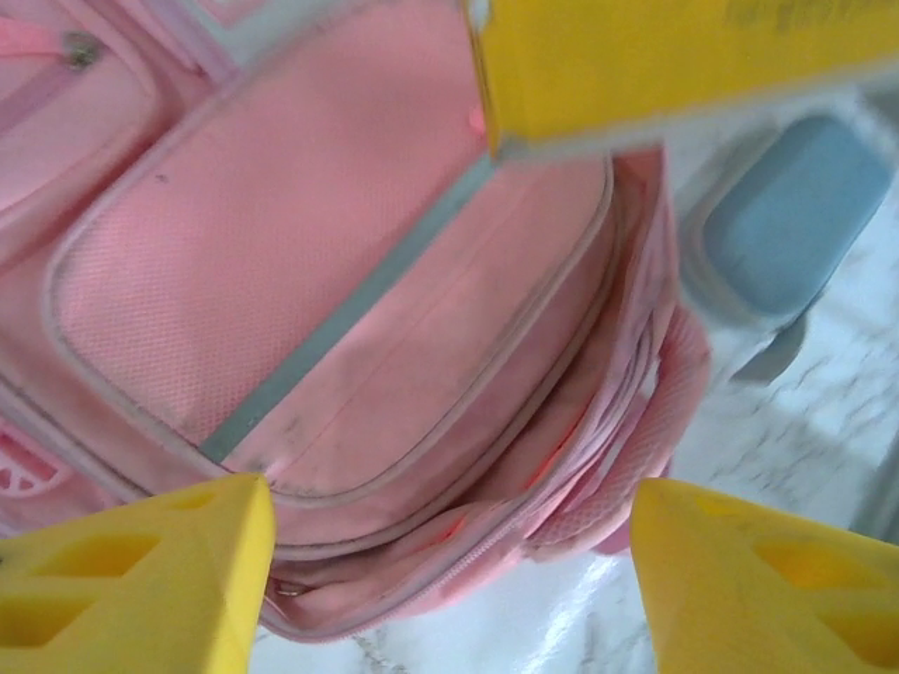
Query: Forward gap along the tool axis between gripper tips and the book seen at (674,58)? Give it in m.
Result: 0.065 m.
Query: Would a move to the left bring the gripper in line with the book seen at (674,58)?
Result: No.
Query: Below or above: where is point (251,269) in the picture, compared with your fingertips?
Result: Above.
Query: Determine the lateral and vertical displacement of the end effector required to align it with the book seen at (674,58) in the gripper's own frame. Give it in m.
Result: Right 0.047 m / up 0.067 m.
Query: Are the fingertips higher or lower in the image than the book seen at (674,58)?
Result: Lower.
